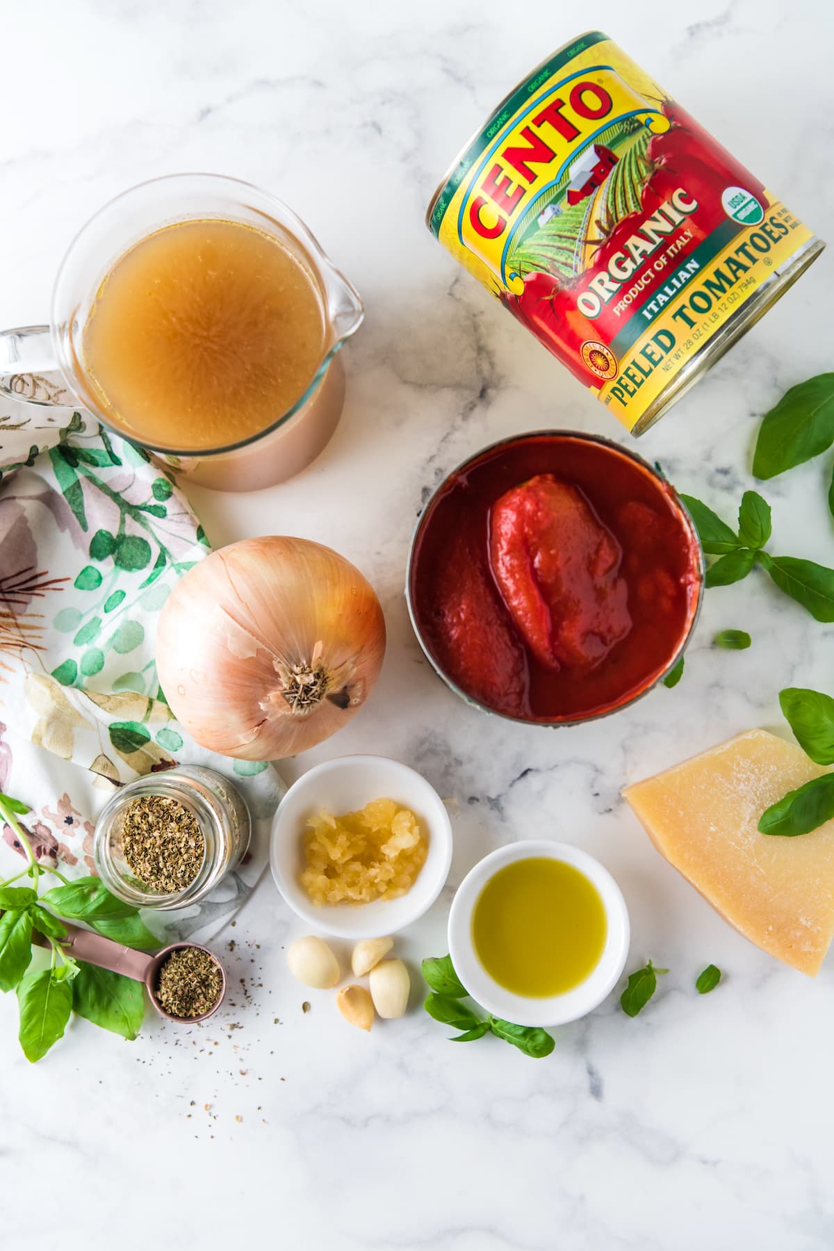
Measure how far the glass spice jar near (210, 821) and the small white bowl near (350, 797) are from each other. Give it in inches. My estimate is 2.2 inches.
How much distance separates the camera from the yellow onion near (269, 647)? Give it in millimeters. Depth: 449 millimeters.
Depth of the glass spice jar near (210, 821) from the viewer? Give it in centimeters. Around 48.7 centimeters.
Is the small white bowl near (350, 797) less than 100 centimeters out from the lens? yes
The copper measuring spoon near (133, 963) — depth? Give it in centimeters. Looks like 51.1 centimeters.
